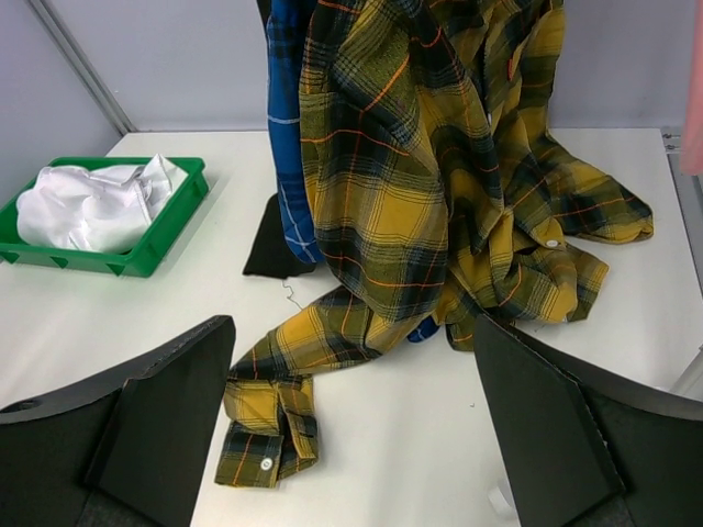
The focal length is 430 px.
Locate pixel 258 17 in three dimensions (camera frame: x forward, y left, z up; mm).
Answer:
(752, 171, 443)

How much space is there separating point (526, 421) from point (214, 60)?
926 mm

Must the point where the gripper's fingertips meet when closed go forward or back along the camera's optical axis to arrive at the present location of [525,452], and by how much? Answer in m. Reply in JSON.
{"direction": "back", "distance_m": 0.042}

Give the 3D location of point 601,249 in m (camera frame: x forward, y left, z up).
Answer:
(0.562, -0.323, 0.024)

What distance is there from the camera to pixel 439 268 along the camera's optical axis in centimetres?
41.7

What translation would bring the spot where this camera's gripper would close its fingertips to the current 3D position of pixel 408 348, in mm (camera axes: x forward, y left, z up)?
(374, -65, -78)

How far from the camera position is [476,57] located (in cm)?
38.5

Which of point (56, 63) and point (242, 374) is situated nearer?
point (242, 374)

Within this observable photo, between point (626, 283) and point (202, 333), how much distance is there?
549 millimetres

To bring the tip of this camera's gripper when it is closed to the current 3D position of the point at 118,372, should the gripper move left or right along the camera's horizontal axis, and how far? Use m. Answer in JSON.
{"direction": "left", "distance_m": 0.051}

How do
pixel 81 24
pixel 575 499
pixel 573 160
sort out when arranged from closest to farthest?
pixel 575 499
pixel 573 160
pixel 81 24

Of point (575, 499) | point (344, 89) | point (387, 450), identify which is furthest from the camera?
point (387, 450)

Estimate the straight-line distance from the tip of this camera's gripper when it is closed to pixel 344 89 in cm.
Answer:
18.6

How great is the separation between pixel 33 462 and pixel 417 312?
0.392m

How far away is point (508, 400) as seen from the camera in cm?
12.0

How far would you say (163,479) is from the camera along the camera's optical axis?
9.8 cm

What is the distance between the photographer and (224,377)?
145 mm

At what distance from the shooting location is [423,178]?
1.105ft

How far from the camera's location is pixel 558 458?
90 mm

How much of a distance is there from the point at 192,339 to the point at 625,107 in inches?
31.87

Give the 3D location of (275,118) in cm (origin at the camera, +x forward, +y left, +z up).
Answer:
(32.0, 6.0, 11.2)

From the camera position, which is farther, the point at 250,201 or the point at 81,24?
the point at 81,24

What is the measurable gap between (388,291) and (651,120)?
61.2cm

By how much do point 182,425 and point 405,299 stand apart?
32.0cm

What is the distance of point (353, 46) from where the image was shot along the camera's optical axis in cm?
25.6

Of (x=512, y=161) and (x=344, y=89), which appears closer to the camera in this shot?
(x=344, y=89)

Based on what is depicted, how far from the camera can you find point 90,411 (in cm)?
7.3
